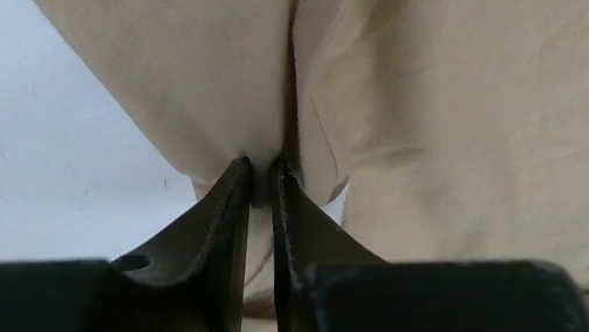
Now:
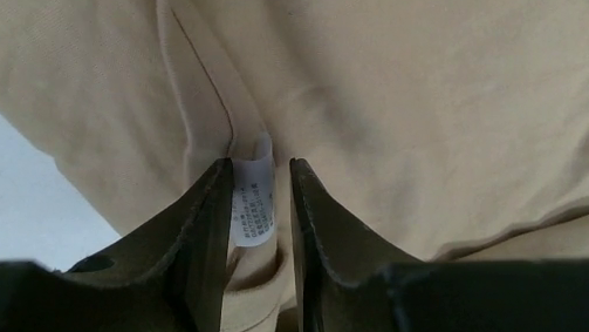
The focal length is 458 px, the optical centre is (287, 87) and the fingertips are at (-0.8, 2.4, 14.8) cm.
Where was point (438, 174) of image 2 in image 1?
[506, 228]
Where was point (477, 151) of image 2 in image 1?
[546, 211]
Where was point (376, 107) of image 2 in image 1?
[460, 162]
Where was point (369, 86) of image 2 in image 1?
[458, 143]
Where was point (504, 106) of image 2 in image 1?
[579, 170]
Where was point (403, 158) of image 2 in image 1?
[479, 212]
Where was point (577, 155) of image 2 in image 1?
out of view
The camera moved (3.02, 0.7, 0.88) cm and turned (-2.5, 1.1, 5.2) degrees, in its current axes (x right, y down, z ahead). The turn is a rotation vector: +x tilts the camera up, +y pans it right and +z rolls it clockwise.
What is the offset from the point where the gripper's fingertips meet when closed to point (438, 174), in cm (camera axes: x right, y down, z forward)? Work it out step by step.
Match in image 1: (506, 228)
Lens distortion: small
With the camera's turn undone = (506, 228) rotated by (2.5, -1.1, -5.2) degrees = (504, 186)
Disparity in x = 504 − 438 = 66 px
Pixels from centre = 504 − 287 = 217 px
Depth = (focal length × move right − pixels from centre × move ahead) ÷ disparity = (458 × 3.02 − 217 × 0.88) ÷ 66 = (1383.16 − 190.96) ÷ 66 = 1192.2 ÷ 66 = 18.1 cm
Right of the camera = (x − centre x) × depth ÷ focal length = (438 − 287) × 18.1 ÷ 458 = 6.0 cm
Down from the camera = (y − centre y) × depth ÷ focal length = (174 − 87) × 18.1 ÷ 458 = 3.4 cm
From the fingertips = (right, down, depth) − fingertips = (6.0, 3.4, 18.1) − (-0.8, 2.4, 14.8) = (6.8, 1.0, 3.3) cm
Would the fingertips close on that exact spot? no
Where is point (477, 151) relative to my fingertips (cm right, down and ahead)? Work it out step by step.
Match in image 1: (546, 211)
Lens distortion: small
With the camera's turn undone = (546, 211) rotated by (2.5, -1.1, -5.2) degrees = (541, 166)
Disparity in x = 541 − 477 = 64 px
Pixels from centre = 541 − 287 = 254 px
Depth = (focal length × move right − pixels from centre × move ahead) ÷ disparity = (458 × 3.02 − 254 × 0.88) ÷ 64 = (1383.16 − 223.52) ÷ 64 = 1159.64 ÷ 64 = 18.1 cm
Right of the camera = (x − centre x) × depth ÷ focal length = (477 − 287) × 18.1 ÷ 458 = 7.5 cm
Down from the camera = (y − centre y) × depth ÷ focal length = (151 − 87) × 18.1 ÷ 458 = 2.5 cm
From the fingertips = (right, down, depth) − fingertips = (7.5, 2.5, 18.1) − (-0.8, 2.4, 14.8) = (8.3, 0.1, 3.3) cm
Would the fingertips close on that exact spot? no
